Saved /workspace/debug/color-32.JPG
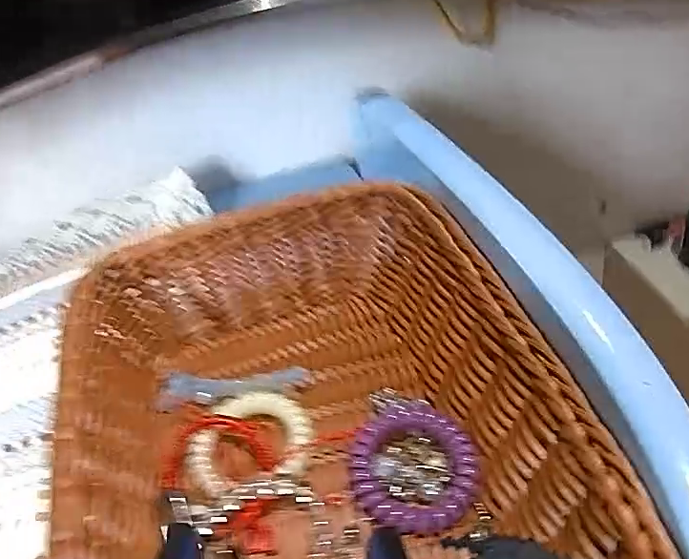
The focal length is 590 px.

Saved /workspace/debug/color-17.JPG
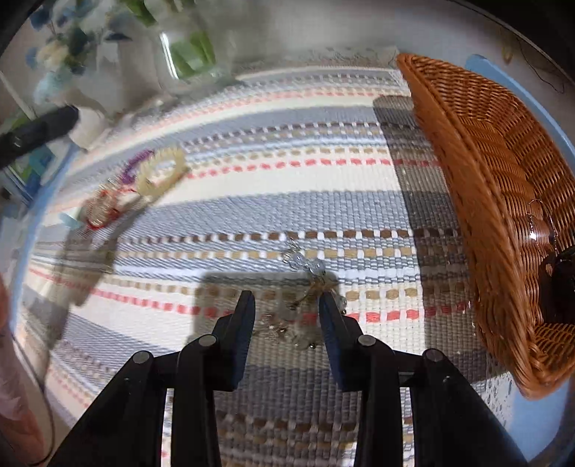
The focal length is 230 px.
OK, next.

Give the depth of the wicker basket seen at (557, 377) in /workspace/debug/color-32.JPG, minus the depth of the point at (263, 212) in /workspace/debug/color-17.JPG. 0.035 m
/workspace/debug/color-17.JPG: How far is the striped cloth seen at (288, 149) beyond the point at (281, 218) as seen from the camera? 0.033 m
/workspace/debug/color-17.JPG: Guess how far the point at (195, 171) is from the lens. 0.208 m
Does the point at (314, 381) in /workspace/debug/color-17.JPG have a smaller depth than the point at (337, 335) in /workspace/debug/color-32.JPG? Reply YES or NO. YES
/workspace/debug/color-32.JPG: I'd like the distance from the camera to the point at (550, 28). 0.467 m
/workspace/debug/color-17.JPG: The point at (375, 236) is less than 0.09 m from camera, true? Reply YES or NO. NO
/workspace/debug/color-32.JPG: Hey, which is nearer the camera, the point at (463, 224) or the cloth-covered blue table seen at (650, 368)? the cloth-covered blue table seen at (650, 368)
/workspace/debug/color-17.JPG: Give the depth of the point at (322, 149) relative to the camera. 0.193 m
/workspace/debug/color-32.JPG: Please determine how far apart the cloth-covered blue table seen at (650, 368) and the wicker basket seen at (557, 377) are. 0.037 m
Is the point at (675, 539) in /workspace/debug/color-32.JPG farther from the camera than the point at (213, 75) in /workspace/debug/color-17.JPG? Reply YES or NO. NO
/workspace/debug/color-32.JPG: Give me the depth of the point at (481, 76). 0.483 m
